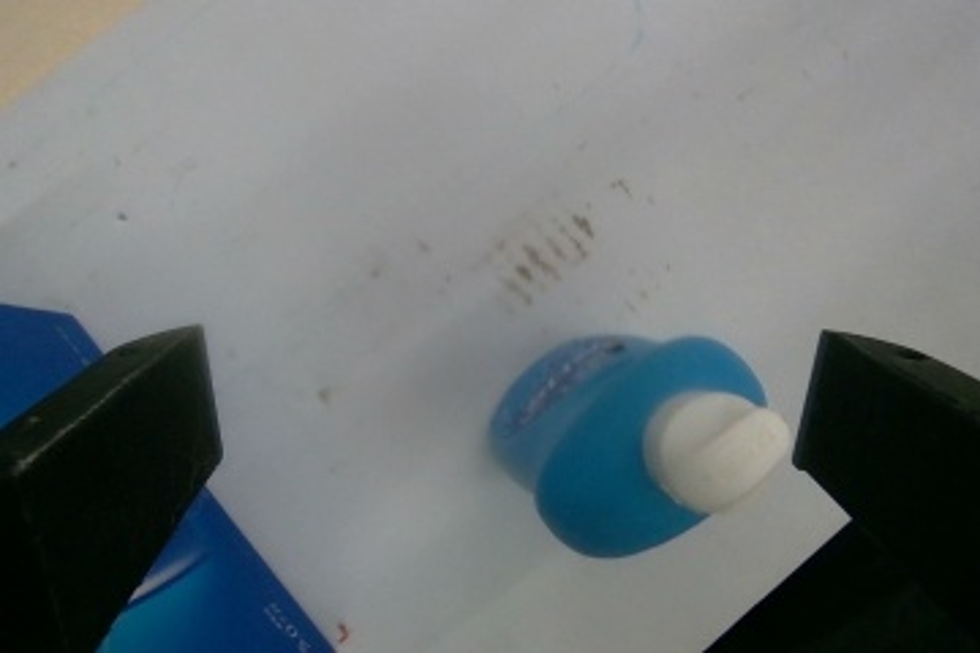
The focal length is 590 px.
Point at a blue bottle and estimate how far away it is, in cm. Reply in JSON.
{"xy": [641, 439], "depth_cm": 17.2}
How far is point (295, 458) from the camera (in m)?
0.335
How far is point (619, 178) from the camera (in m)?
0.351
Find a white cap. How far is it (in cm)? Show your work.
Location: (717, 442)
Endpoints: (664, 490), (751, 403)
Span in the image = √((751 - 664)² + (490 - 403)²) = 123 px
Real span ≈ 3.2 cm
Distance from the camera = focal length × real span / span in the image = 590 × 3.2 / 123 = 15.3 cm
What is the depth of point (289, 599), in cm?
32.6
